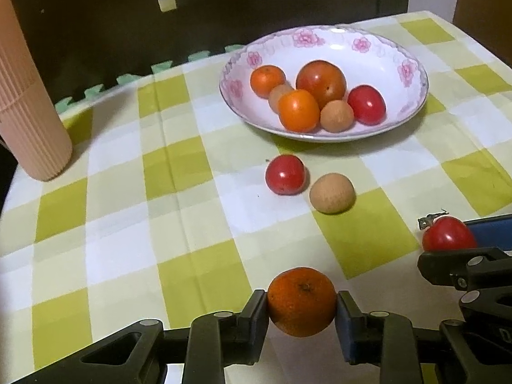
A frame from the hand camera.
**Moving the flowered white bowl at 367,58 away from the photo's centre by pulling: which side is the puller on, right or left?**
right

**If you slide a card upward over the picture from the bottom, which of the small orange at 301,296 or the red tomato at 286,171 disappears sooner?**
the small orange

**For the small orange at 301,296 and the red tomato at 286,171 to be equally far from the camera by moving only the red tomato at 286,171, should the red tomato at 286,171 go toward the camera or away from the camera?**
toward the camera

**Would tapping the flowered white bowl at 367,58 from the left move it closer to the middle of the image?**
no

